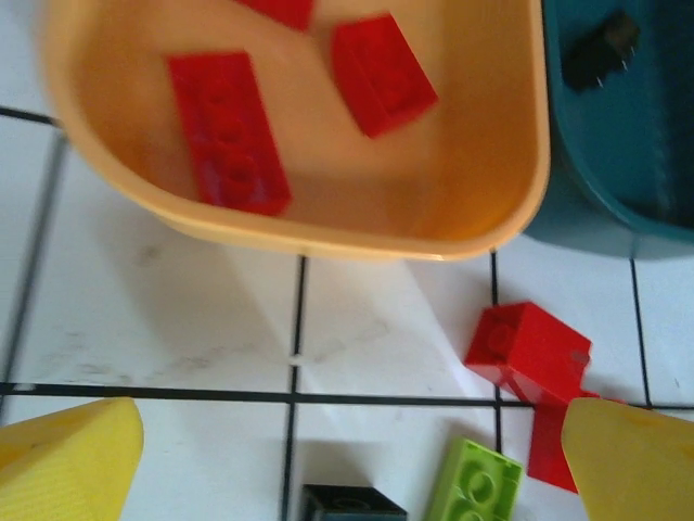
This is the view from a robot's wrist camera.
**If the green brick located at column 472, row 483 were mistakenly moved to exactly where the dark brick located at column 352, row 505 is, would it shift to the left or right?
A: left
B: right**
A

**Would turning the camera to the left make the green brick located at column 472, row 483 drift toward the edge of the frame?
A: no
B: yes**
B

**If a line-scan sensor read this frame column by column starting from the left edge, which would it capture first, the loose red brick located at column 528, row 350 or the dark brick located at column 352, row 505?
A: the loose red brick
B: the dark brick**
B

